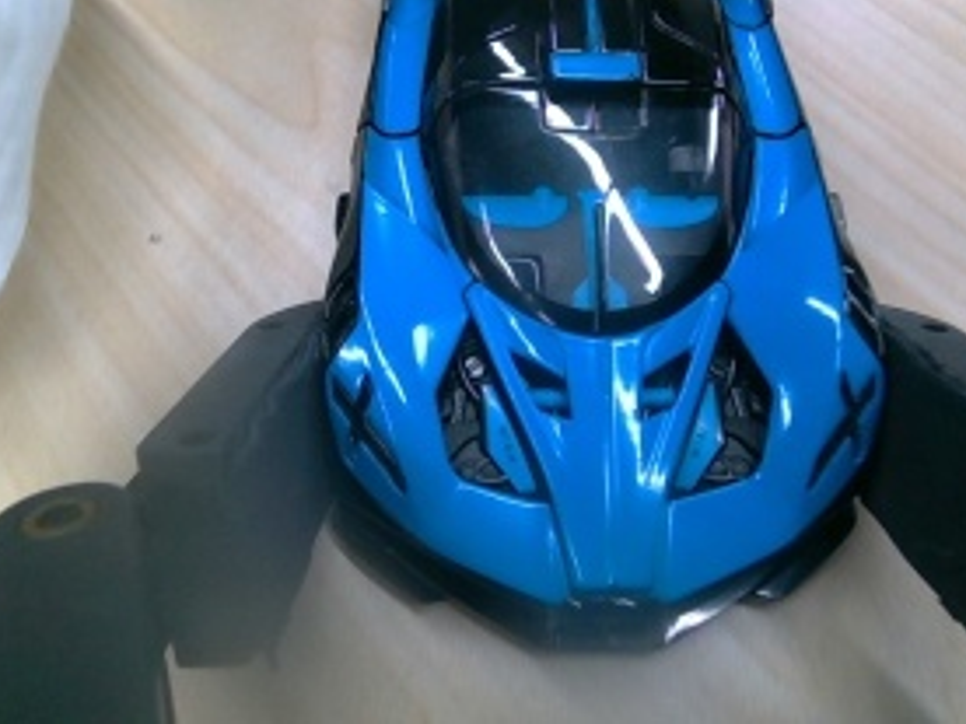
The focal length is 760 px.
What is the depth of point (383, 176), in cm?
9.1
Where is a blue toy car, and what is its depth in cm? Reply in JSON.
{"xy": [603, 382], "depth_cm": 7.8}
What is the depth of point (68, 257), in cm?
12.1
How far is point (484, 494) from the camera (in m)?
0.075
